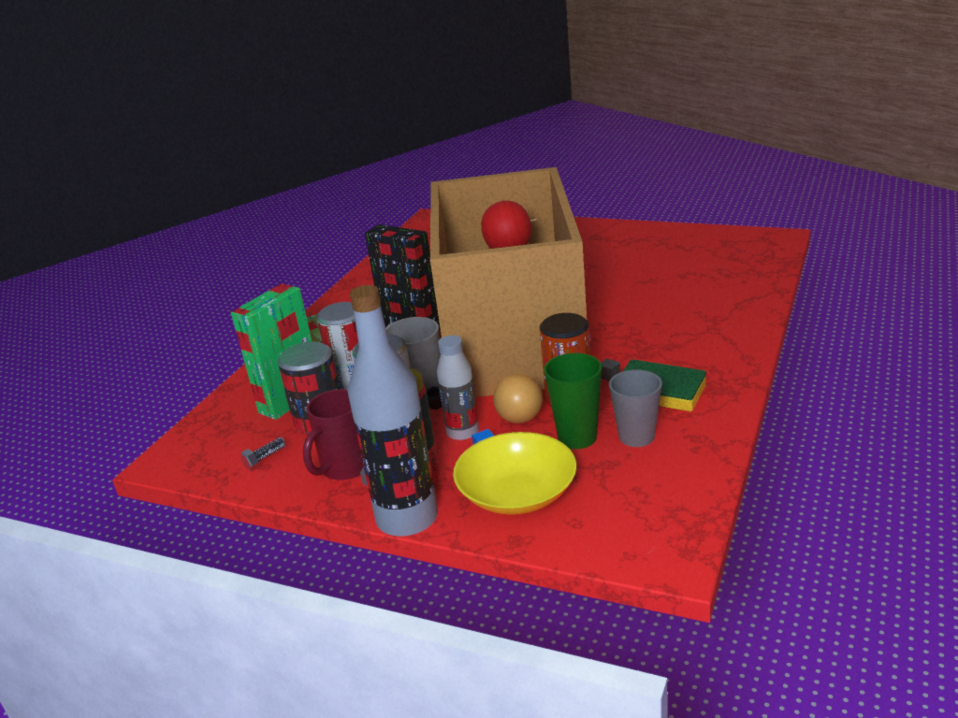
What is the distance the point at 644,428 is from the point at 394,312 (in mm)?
509

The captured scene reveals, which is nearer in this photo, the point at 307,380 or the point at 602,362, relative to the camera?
the point at 307,380

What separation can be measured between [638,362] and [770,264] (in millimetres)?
420

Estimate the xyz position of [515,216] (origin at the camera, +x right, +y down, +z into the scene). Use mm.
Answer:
(52, -205, 1332)

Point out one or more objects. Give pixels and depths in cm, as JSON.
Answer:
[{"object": "cup", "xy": [574, 397], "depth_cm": 114.3}, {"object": "can", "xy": [306, 378], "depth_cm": 123.8}]

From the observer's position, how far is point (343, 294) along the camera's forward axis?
5.467ft

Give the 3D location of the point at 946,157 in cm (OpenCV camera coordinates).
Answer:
(174.8, -75.4, 347.5)

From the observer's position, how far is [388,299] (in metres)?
1.495

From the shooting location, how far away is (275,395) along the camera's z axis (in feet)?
4.324

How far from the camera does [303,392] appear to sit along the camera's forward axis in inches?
49.18

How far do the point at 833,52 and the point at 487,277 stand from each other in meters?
3.046

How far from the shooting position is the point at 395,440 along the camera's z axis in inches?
40.04

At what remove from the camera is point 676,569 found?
3.249 feet

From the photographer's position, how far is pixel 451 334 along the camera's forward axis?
127.2 cm

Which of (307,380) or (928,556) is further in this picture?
(928,556)

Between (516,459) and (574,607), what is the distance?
33.15 inches

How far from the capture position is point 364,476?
1167 mm

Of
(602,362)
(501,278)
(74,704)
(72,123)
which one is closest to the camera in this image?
(74,704)
